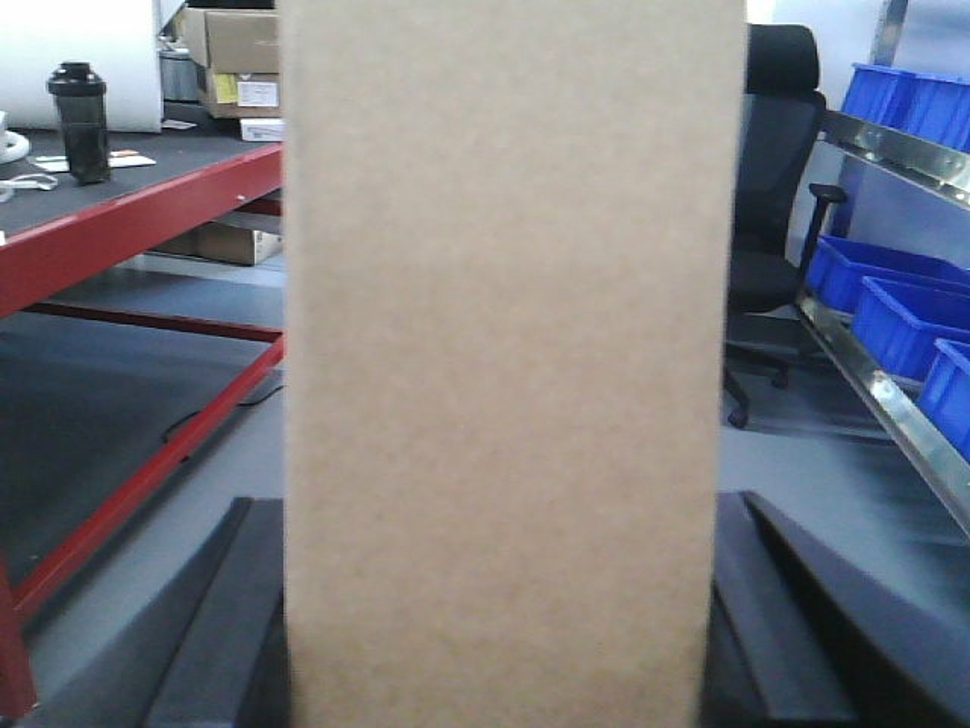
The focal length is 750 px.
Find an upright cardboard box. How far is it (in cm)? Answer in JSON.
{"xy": [508, 364], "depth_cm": 7.9}
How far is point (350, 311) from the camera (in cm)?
7.8
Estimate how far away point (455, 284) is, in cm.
7.8
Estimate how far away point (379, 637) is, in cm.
8.1
